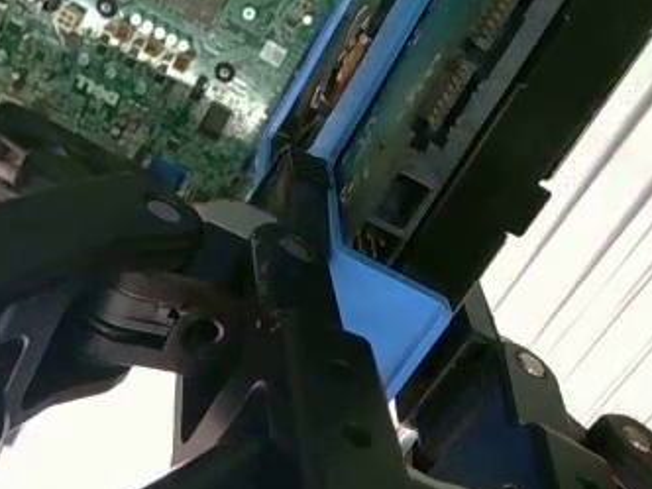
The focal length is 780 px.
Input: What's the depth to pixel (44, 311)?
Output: 9.6 cm
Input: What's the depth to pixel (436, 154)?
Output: 13.0 cm
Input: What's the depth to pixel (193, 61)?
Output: 45.9 cm
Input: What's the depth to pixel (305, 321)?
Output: 9.9 cm
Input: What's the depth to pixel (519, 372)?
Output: 12.4 cm
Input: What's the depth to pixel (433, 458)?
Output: 12.7 cm
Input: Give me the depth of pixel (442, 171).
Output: 13.0 cm
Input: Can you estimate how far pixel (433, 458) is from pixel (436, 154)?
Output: 5.0 cm
